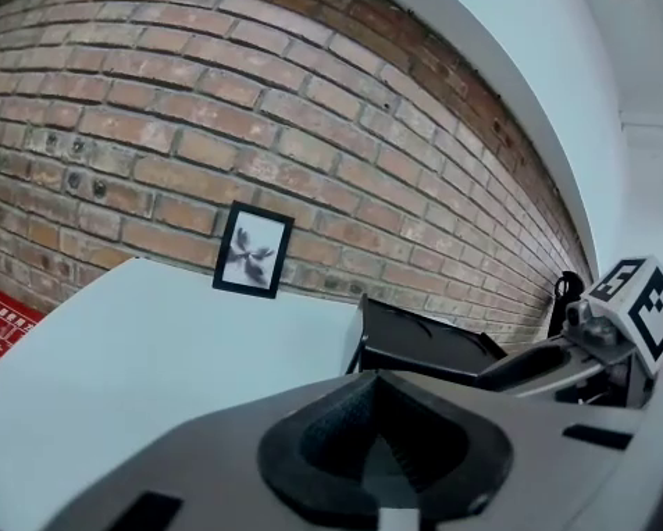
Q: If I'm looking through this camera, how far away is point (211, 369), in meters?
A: about 0.203m
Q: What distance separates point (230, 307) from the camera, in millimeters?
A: about 319mm
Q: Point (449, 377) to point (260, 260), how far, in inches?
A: about 13.3in
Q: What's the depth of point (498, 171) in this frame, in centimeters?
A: about 48.1cm
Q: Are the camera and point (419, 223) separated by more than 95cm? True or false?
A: false
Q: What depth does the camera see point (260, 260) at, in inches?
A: about 14.6in
